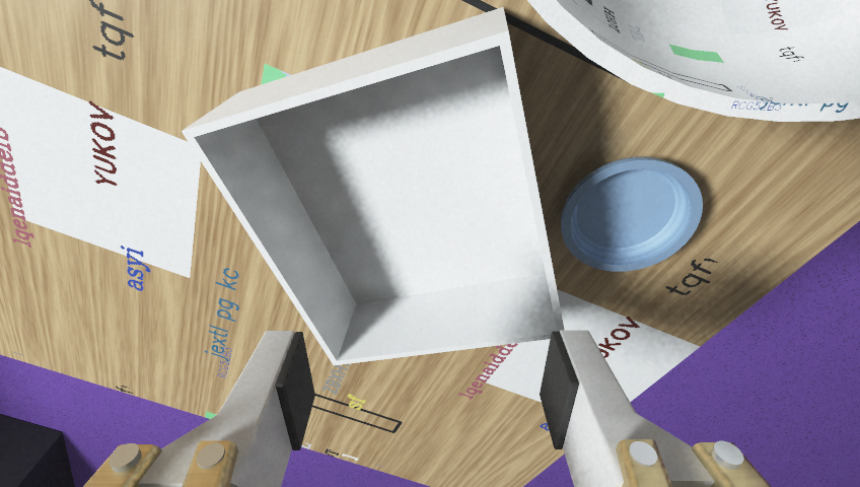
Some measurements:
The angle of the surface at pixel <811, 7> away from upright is 30 degrees.
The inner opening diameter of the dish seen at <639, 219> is 5 cm.
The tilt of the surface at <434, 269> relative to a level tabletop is 0 degrees.
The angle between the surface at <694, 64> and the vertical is 9 degrees.
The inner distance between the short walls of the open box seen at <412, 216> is 11 cm.
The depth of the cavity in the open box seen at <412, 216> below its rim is 4 cm.
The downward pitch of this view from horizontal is 53 degrees.
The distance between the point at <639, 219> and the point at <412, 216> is 10 cm.
